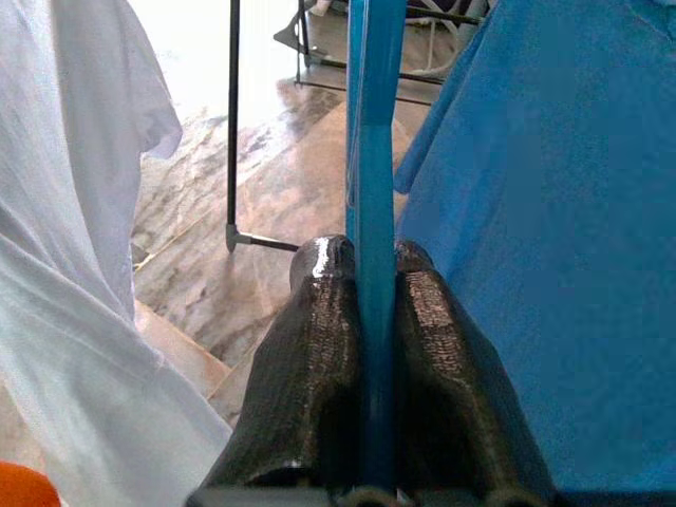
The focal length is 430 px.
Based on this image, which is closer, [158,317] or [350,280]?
[350,280]

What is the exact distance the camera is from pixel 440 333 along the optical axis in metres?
0.06

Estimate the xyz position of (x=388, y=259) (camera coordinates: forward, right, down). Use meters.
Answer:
(0.072, 0.008, 0.002)

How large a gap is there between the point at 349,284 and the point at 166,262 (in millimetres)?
919

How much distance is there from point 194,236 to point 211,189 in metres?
0.15

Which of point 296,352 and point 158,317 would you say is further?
point 158,317

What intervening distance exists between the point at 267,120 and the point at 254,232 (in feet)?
1.43

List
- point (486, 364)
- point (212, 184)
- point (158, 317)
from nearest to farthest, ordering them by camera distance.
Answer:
point (486, 364) < point (158, 317) < point (212, 184)

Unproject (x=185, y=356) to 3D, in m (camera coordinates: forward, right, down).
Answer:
(0.791, -0.282, 0.200)

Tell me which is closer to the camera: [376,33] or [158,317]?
[376,33]

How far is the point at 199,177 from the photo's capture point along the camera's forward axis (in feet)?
3.54

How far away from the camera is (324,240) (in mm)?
84

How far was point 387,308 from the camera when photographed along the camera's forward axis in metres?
0.07

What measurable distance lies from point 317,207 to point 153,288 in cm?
40.6

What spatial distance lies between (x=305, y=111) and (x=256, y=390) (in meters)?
1.30

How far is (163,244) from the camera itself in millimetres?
943

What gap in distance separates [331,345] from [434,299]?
0.02 metres

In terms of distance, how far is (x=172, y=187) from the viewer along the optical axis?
41.30 inches

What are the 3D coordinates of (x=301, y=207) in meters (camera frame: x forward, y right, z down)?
(1.029, -0.087, -0.099)

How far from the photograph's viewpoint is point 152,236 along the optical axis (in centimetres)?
95.5

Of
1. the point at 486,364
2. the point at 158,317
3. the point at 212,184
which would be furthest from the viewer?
the point at 212,184

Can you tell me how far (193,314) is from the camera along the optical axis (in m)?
0.84

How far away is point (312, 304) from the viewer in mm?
67
